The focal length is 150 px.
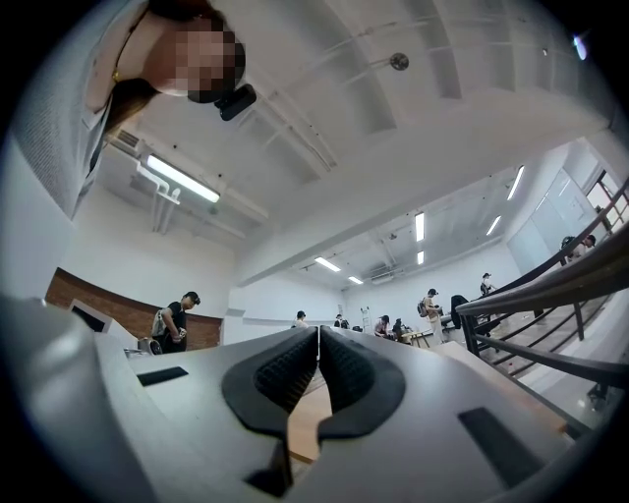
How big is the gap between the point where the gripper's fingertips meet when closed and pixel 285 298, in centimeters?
464.3

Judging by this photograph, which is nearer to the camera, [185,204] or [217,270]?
[185,204]

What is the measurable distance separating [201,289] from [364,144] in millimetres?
4161

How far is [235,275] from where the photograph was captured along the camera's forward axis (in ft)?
10.631

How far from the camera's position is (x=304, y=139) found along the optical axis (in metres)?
1.905

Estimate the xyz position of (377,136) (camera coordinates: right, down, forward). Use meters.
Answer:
(1.013, -1.964, 2.011)

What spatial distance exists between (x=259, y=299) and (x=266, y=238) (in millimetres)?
1800

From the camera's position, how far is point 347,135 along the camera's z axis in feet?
6.627

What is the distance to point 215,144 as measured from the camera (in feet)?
5.866

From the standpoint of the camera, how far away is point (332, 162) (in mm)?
2350

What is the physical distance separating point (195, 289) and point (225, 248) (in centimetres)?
128.1

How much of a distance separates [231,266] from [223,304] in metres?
0.946

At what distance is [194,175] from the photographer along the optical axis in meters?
1.919

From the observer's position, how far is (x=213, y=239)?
320.8 centimetres

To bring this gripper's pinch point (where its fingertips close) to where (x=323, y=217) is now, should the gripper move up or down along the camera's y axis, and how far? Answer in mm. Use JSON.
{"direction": "up", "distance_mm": 578}

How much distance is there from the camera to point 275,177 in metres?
2.505

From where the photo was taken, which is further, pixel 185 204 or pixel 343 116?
pixel 185 204

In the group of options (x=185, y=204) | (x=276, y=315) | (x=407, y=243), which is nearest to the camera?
(x=185, y=204)

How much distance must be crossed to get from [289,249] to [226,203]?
5.276 feet

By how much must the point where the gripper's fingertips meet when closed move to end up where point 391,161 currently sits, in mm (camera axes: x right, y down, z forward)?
(1035, -1322, 1638)

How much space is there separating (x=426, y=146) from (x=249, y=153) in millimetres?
2654

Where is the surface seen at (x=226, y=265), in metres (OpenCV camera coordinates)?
(-2.213, 0.311, 3.285)

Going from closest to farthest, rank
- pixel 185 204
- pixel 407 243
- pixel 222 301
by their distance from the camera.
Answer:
pixel 185 204
pixel 222 301
pixel 407 243

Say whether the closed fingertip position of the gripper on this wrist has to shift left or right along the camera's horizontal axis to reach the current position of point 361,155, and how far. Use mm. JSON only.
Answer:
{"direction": "right", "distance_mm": 715}

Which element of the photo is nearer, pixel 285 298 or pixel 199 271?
pixel 199 271

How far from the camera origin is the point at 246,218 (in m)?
3.143

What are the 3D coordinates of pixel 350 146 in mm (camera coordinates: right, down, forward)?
(561, -1813, 2189)
